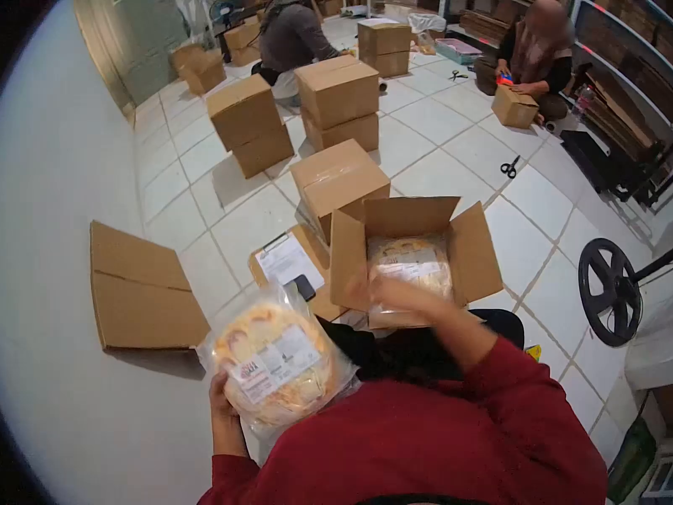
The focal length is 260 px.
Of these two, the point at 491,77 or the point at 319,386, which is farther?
the point at 491,77

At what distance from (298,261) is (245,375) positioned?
0.447 m

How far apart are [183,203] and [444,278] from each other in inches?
40.23

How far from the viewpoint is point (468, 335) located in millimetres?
290

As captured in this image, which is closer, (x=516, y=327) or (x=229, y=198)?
(x=516, y=327)

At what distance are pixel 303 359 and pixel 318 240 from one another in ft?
1.546

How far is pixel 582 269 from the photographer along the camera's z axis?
0.615 metres

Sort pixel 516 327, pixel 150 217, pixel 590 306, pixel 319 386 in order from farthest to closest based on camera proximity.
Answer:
pixel 150 217, pixel 590 306, pixel 516 327, pixel 319 386

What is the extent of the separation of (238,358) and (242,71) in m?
2.066

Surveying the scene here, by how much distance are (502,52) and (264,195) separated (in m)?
1.589

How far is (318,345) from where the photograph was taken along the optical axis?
395 mm

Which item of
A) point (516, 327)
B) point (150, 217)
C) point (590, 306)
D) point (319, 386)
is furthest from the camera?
point (150, 217)

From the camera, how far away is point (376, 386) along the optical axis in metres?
0.403

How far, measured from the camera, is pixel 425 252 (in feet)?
2.083

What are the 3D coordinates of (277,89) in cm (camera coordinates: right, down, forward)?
(-29.8, -76.5, 102.9)

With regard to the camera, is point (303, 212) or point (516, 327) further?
point (303, 212)

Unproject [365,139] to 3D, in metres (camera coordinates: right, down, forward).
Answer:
(0.099, -0.407, 0.869)

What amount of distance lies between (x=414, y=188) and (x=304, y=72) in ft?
1.878

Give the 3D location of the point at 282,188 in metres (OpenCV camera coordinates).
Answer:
(-0.200, -0.234, 0.921)

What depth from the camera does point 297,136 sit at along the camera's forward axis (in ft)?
3.415

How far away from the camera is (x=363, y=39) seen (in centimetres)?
101.1

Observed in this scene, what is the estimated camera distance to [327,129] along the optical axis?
82.3cm

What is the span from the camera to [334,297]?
1.607 feet
